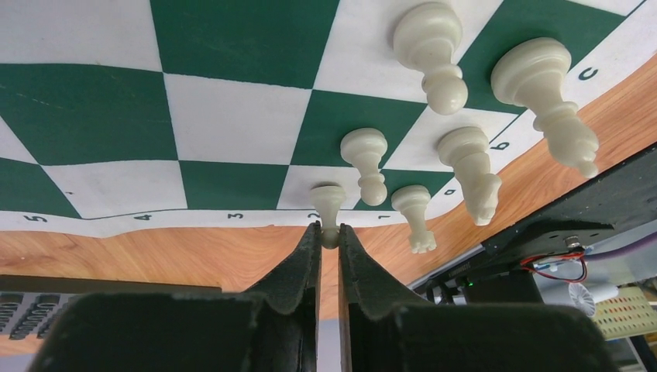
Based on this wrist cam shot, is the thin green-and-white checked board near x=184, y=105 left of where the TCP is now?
Yes.
